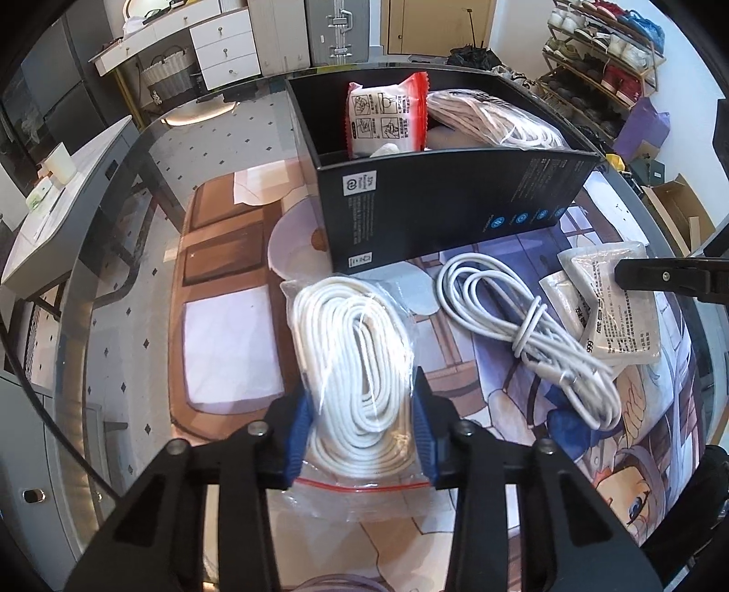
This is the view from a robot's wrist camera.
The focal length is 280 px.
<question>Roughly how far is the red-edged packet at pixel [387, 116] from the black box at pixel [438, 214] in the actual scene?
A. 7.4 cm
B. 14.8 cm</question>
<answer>A.</answer>
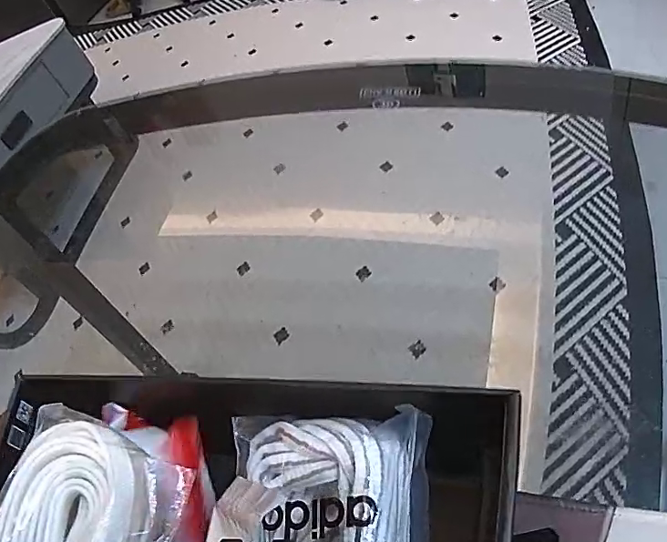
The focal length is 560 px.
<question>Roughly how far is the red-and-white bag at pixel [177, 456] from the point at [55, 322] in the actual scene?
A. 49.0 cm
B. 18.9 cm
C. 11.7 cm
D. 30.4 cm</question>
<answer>D.</answer>
